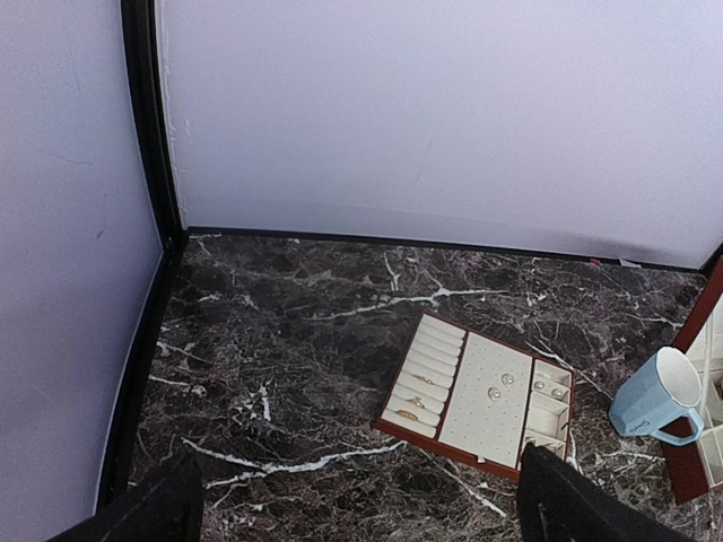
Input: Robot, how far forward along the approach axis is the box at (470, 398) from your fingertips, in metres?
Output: 0.233 metres
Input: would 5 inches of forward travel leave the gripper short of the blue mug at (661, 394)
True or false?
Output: true
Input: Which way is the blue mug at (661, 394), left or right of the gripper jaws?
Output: right
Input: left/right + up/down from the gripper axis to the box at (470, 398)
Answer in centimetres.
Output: right: 12.1 centimetres and down: 18.8 centimetres
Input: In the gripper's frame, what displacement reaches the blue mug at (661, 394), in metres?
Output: right: 0.330 metres, down: 0.159 metres and forward: 0.170 metres
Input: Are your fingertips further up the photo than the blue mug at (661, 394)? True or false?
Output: false
